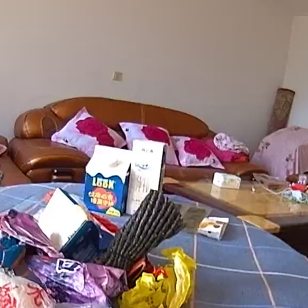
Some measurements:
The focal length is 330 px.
How far from the camera would you say pixel (x=81, y=0) is, in m? Return JSON. -> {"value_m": 2.89}
Let me know the depth of pixel (x=307, y=11). Measure in m. Return JSON. -> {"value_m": 4.33}
From this vantage point, how far off is pixel (x=249, y=93), in m? Return JSON. -> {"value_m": 4.32}
dist pixel (x=18, y=144) to pixel (x=249, y=93), in m? Return JSON. -> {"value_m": 3.10}
